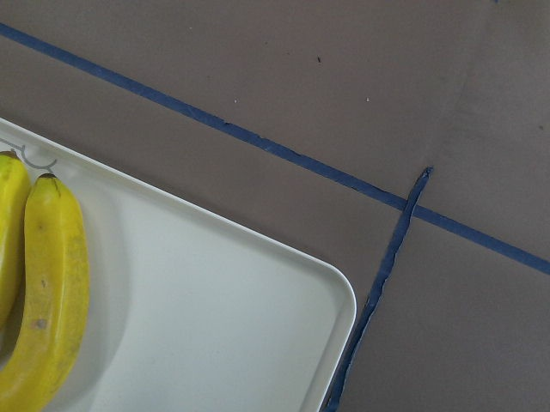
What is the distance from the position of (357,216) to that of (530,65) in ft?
0.672

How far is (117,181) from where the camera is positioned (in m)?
0.320

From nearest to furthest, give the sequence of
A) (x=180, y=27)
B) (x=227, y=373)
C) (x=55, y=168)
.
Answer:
1. (x=227, y=373)
2. (x=55, y=168)
3. (x=180, y=27)

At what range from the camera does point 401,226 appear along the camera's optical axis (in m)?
0.322

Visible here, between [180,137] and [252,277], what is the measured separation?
12.9cm

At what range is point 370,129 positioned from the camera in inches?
13.14

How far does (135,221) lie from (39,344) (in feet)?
0.348

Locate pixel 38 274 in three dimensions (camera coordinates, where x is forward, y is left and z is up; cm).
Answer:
(27.7, 16.5, -4.6)

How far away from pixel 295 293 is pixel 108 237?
0.153 m

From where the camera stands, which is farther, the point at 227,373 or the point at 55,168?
the point at 55,168

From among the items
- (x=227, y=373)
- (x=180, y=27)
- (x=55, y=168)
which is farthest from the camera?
(x=180, y=27)

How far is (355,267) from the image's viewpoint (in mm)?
316

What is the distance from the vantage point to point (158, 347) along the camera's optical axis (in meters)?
0.302

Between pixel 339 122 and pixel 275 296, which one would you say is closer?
pixel 275 296

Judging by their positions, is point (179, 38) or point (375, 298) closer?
point (375, 298)

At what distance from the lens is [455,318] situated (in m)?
0.312

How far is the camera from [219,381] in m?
0.299

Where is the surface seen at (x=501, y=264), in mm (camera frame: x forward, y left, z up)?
(319, -181, -45)

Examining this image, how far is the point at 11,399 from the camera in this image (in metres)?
0.267

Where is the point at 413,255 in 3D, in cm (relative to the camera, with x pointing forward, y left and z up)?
(31.9, -11.0, -3.8)

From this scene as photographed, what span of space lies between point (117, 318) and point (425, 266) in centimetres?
24.4

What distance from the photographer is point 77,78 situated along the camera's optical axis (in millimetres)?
335

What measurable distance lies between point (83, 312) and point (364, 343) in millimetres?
210
